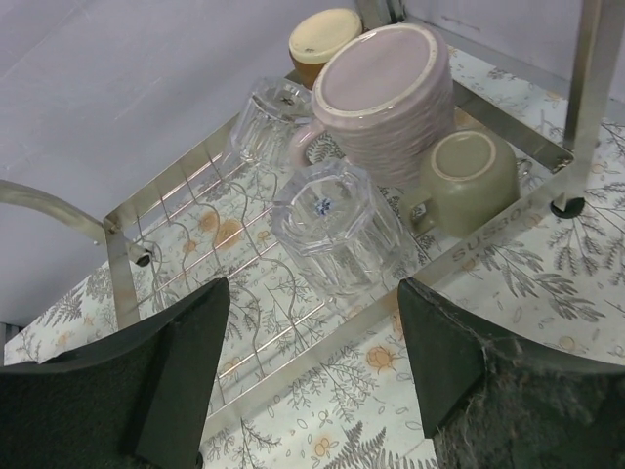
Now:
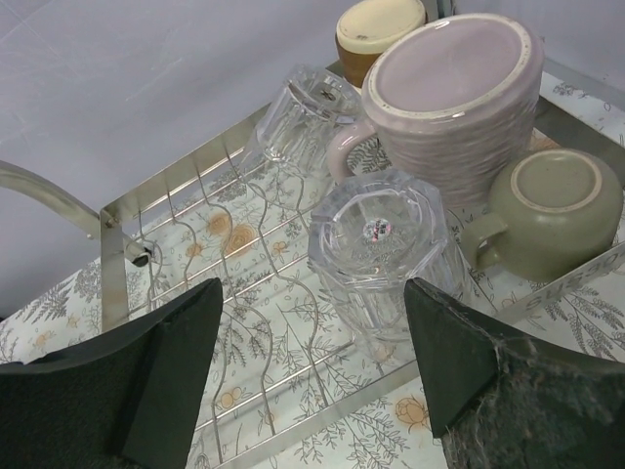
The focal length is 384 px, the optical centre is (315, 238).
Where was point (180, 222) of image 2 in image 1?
[174, 222]
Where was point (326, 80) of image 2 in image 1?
[286, 88]
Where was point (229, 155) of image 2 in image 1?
[212, 160]
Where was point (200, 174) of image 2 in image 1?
[188, 178]
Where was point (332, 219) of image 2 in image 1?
[290, 203]
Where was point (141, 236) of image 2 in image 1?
[141, 238]
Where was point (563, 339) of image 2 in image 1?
[496, 284]
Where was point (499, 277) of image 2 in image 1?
[446, 240]
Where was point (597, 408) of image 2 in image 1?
on the gripper
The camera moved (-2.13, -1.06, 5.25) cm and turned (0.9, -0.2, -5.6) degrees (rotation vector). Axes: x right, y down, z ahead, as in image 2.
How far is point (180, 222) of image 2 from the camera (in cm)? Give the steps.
Match in image 1: (174, 222)
Lens distortion: small
Corrected for the turn = (174, 222) rotated by (-0.9, 0.2, 5.6) degrees = (178, 214)
Disparity in y = 214 - 222 = -8 px, too small to triangulate
Depth by eye ≈ 44.8 cm
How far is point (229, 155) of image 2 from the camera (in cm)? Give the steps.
Match in image 1: (212, 160)
Lens distortion: small
Corrected for the turn = (212, 160) rotated by (-0.9, 0.2, 5.6) degrees = (222, 157)
Disparity in x = 222 - 229 = -7 px, too small to triangulate
Depth by eye ≈ 40.8 cm
